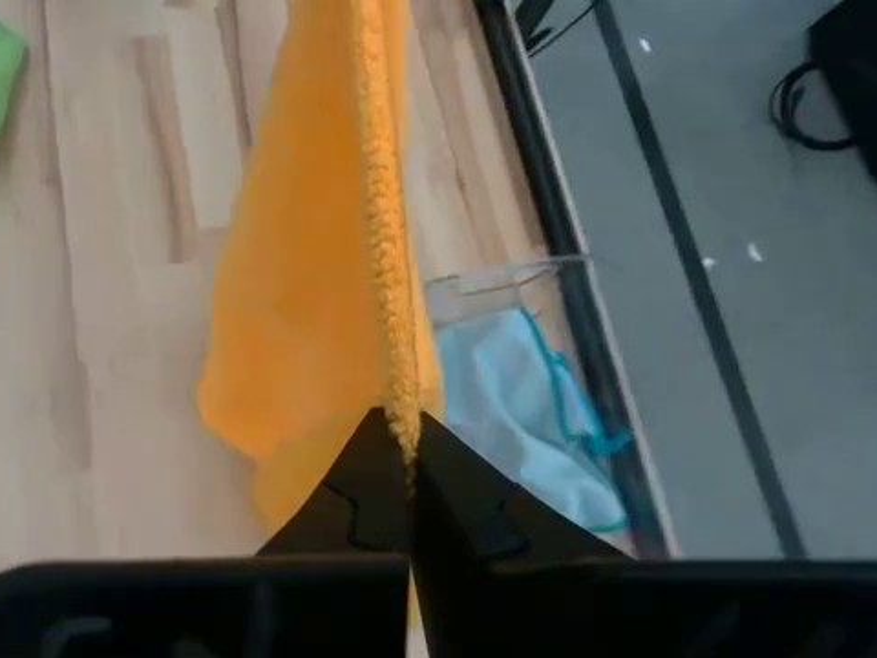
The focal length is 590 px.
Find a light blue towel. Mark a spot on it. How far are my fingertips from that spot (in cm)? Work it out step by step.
Where the fingertips would meet: at (411, 433), depth ≈ 10.9 cm
Light blue towel: at (519, 412), depth ≈ 42.4 cm
Forward = object depth - fingertip depth = 42.4 - 10.9 = 31.5 cm
Right of the fingertips ≈ 10.8 cm
Down from the fingertips ≈ 3.9 cm
Distance = √(forward² + right² + down²) = √(31.5² + 10.8² + 3.9²) = 33.5 cm
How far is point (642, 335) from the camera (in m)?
1.513
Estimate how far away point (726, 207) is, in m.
1.678
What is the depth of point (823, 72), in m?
1.884
